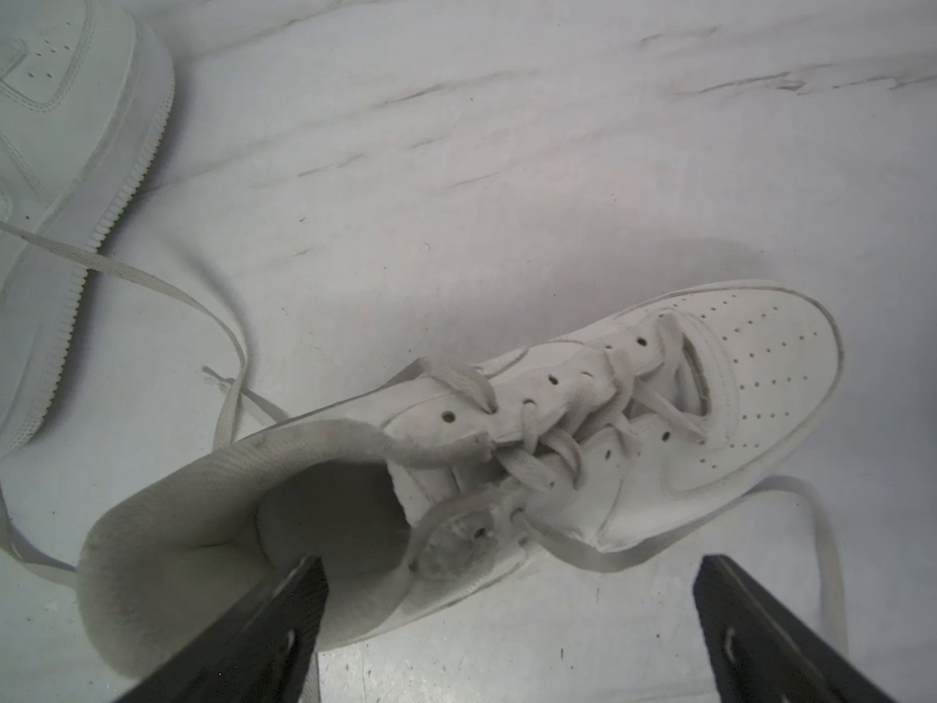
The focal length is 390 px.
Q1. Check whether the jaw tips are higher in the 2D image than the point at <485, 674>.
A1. Yes.

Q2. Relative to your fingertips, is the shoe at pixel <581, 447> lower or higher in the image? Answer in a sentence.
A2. In the image, the shoe at pixel <581, 447> appears higher than the fingertips.

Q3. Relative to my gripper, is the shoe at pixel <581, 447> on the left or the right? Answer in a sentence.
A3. It's right for the shoe at pixel <581, 447>.

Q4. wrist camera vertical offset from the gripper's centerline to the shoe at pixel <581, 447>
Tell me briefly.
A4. Looks like 0.1 cm up.

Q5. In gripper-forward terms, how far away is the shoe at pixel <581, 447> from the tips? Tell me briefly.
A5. 4.4 cm in the pointing direction.

